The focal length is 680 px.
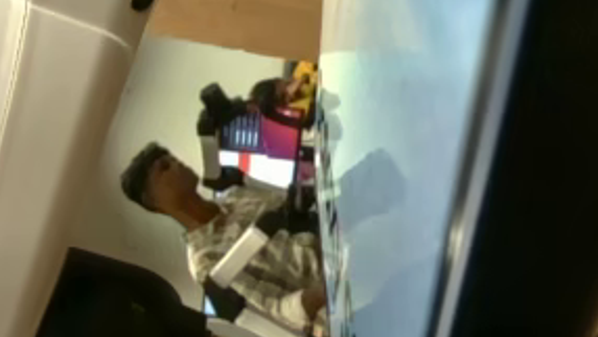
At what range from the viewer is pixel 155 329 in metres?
0.32

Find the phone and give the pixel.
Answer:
(590, 160)

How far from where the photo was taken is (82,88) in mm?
221

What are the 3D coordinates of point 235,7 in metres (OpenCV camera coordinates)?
(-0.069, -0.186, 0.829)

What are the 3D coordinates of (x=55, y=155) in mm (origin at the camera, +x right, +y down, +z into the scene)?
(-76, -3, 235)

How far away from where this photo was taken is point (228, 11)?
0.83m

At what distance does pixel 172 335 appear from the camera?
32.6cm

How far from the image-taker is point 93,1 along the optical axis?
203 mm

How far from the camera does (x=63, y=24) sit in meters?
0.21

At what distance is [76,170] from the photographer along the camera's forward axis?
24.0cm

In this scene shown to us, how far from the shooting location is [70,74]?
21.8cm
